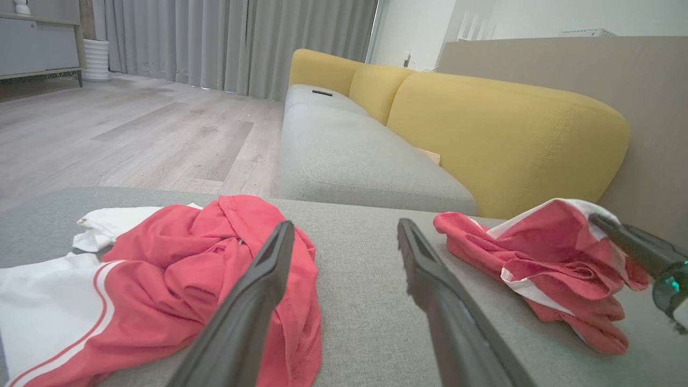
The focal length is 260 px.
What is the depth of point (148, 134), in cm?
151.7
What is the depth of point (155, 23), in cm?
283.9
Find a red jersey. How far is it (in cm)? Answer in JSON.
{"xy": [160, 263], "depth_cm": 21.3}
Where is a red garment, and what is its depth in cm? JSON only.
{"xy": [543, 253], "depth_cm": 30.8}
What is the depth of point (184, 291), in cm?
17.8
